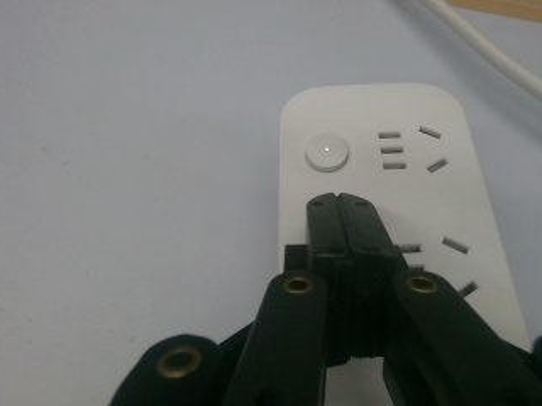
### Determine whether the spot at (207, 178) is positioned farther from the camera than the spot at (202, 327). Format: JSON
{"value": true}

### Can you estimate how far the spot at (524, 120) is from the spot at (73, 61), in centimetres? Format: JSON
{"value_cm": 23.5}

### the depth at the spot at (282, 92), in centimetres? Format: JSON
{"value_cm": 18.4}

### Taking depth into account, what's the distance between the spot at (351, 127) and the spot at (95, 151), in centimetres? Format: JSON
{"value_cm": 12.0}

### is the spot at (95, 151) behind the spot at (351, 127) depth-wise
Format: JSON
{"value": true}

